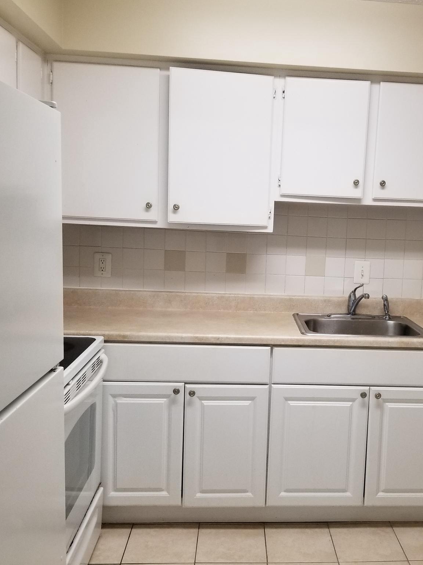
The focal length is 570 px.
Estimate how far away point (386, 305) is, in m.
3.003
